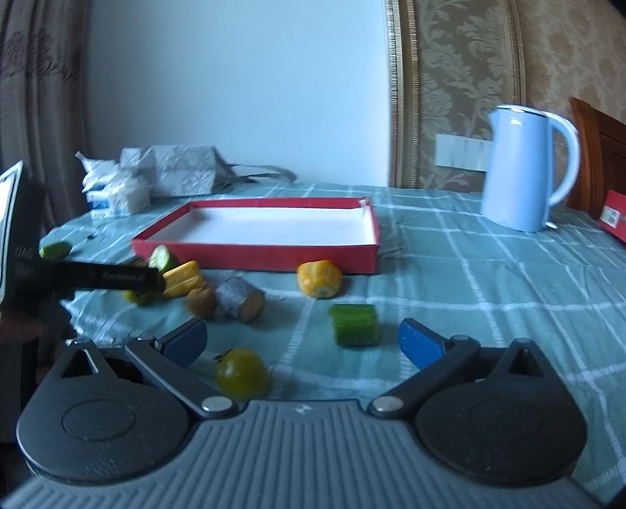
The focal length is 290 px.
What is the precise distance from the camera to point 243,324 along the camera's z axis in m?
0.243

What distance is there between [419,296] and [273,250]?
15.8 cm

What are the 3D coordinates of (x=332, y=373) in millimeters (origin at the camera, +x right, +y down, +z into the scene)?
(21, 87, 190)

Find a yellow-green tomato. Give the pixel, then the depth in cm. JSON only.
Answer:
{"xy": [243, 374], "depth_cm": 15.9}

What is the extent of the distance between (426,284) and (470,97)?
0.629m

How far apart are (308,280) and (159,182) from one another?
0.536 m

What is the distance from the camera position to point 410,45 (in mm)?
582

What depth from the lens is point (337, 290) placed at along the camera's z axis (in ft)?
0.922

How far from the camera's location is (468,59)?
22.13 inches

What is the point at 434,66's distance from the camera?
1.957 feet

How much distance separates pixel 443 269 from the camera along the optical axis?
0.319 metres

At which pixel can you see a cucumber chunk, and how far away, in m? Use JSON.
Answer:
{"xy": [354, 324], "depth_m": 0.204}

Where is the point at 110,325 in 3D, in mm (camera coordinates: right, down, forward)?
(-184, 74, 229)

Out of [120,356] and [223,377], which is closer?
[120,356]

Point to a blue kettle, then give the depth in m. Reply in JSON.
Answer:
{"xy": [520, 166], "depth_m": 0.399}

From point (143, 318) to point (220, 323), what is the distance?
8.1 centimetres

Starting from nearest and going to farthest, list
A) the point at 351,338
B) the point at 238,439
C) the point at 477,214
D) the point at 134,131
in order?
the point at 238,439 < the point at 351,338 < the point at 477,214 < the point at 134,131

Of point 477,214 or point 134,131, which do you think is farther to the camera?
point 134,131

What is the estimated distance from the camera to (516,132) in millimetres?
385

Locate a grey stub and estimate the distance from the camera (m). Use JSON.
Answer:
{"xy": [240, 300], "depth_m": 0.234}

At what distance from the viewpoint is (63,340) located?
159 mm
